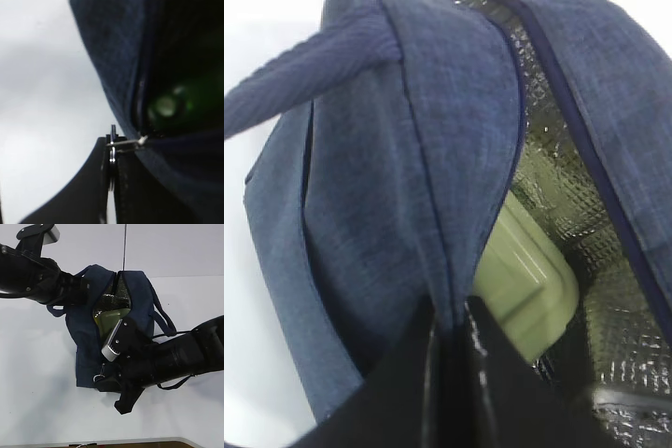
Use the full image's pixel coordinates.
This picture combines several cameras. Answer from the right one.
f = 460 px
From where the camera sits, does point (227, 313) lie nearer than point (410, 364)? no
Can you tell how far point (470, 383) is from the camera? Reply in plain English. It's 0.08 m away.
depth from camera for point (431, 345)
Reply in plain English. 0.09 m, roughly.
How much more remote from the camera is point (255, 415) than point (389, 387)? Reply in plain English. by 0.18 m
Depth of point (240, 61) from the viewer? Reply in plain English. Around 0.33 m.
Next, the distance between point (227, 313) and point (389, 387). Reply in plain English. They're about 0.23 m apart.
